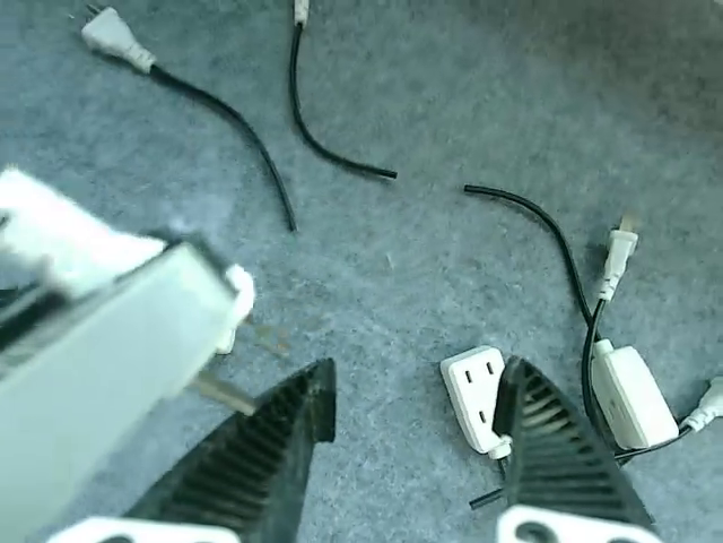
the surface at (699,65) depth estimate	33.1 cm
the surface at (434,284) camera distance	29.2 cm
nearest pick (the surface at (589,27), the surface at (77,158))	The surface at (77,158)
the surface at (523,368) z-depth	12.2 cm
depth at the surface at (210,106)	29.9 cm
the surface at (589,27) to the surface at (210,106) dist	24.6 cm
